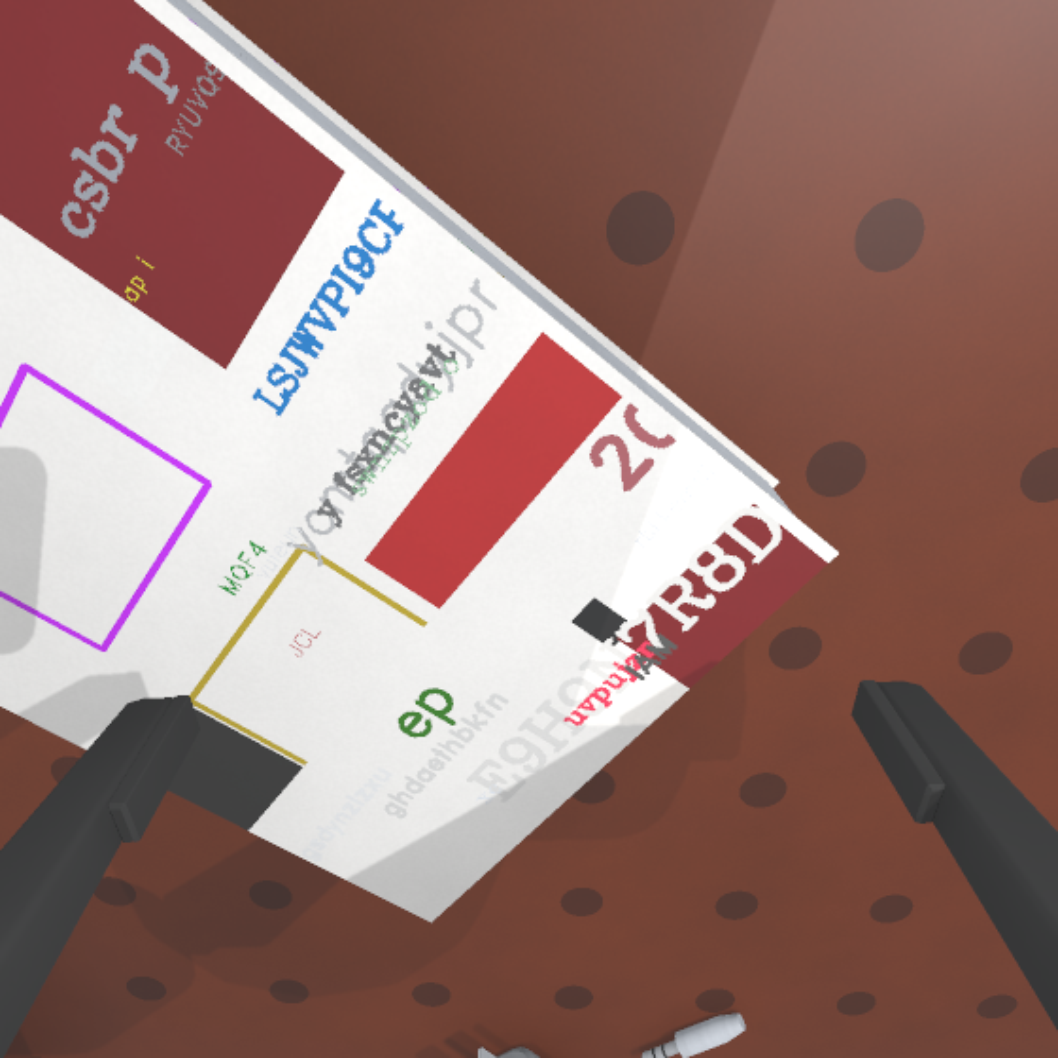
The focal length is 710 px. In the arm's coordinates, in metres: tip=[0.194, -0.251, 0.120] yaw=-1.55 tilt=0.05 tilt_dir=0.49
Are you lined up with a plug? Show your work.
Plug: pixel (699, 1038)
Where the gripper would land: (527, 624)
Error right in the image: about 0.052 m
Error up in the image: about -0.174 m
Image right, in the arm's axes = (cos(yaw), sin(yaw)) = (cos(-1.55), sin(-1.55)) = (0.021, -1.000)
Image up, in the arm's axes = (-sin(yaw), cos(yaw)) = (1.000, 0.021)
Move = error right * image right + error up * image up = 0.052 * (0.021, -1.000) + (-0.174) * (1.000, 0.021) = (-0.173, -0.056) m
Target = tip + move = (0.194, -0.251) + (-0.173, -0.056) = (0.021, -0.307) m
Length of the move = sqrt((-0.173)^2 + (-0.056)^2) = 0.182 m
Lined up (within 0.02 m)? 0.182 >= 0.02, so no
